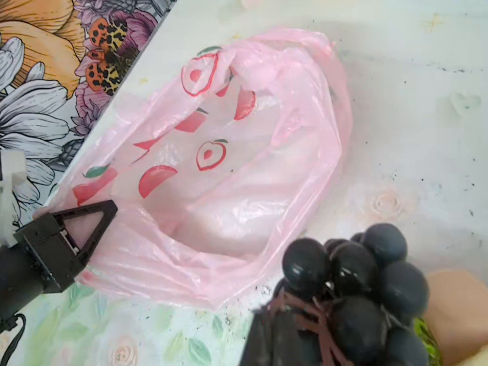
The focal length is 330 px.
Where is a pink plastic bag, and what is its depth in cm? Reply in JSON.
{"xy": [214, 165], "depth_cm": 46.9}
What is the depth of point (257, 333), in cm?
8.0
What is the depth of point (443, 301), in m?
0.286
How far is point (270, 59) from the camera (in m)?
0.359
